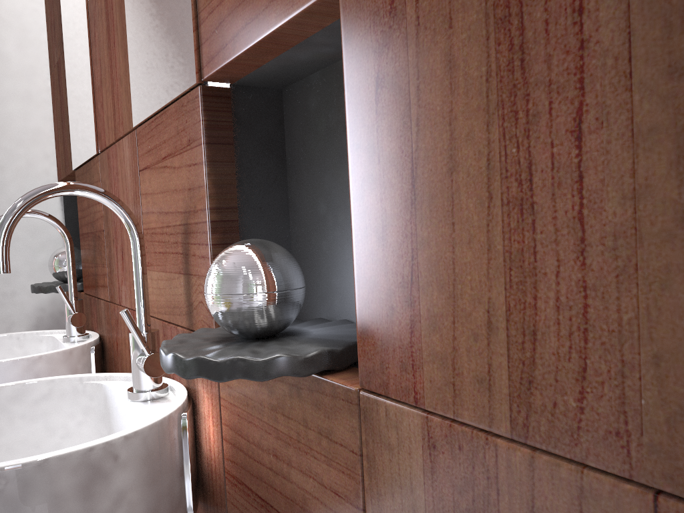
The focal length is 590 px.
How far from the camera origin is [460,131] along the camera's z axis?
0.36m

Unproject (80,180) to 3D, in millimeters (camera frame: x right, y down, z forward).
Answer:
(-648, -188, 1468)

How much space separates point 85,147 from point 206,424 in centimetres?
84

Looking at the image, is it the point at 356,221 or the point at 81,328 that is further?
the point at 81,328

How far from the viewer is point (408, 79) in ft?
1.32

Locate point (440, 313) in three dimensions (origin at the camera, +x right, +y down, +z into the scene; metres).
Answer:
(0.06, 0.04, 0.39)

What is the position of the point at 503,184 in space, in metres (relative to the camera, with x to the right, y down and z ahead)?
(0.09, -0.04, 0.34)

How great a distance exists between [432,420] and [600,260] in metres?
0.17

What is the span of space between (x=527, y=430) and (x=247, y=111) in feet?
1.86

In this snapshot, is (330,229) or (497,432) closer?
(497,432)

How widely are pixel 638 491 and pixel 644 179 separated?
5.8 inches

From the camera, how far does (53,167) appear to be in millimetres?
1784

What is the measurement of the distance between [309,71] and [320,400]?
1.31 ft

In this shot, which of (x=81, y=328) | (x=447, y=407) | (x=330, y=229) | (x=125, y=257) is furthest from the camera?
(x=81, y=328)

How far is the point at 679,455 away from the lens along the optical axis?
0.26 metres

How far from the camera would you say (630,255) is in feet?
0.91

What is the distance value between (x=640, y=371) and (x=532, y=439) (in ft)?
0.27

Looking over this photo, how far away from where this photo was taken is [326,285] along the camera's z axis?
0.74m

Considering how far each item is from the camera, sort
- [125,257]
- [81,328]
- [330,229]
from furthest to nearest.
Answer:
[81,328], [125,257], [330,229]

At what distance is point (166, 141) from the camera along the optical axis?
86 cm

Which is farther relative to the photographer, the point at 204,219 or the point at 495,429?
the point at 204,219

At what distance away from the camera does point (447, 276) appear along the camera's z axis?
1.25ft

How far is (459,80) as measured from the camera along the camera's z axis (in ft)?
1.18
